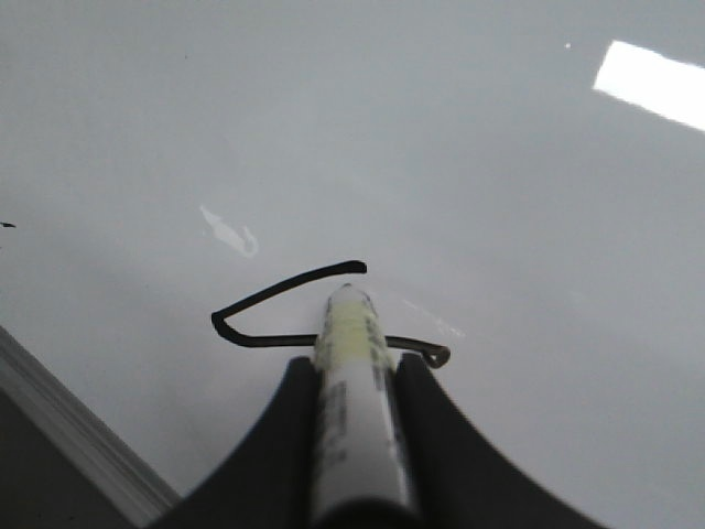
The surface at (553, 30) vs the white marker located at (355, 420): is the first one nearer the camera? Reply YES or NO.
NO.
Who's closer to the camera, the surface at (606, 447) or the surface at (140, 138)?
surface at (606, 447)
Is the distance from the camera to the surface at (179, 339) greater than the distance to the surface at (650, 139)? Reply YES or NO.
YES.
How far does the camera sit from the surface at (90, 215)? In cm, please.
23.1
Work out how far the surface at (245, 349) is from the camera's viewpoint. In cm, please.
20.7
